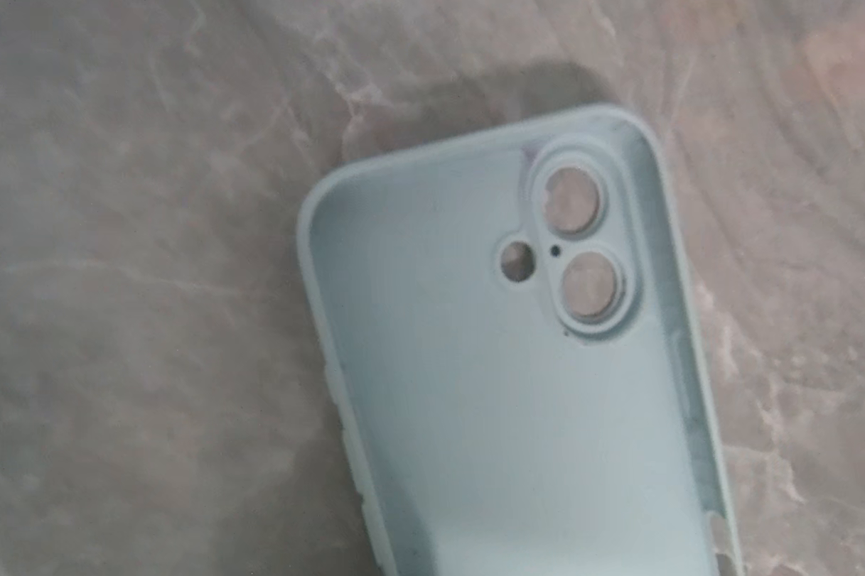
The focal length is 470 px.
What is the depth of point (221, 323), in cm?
9.1
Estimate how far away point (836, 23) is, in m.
0.119
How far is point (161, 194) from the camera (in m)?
0.088
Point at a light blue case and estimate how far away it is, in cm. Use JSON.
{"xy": [532, 444], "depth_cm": 10.3}
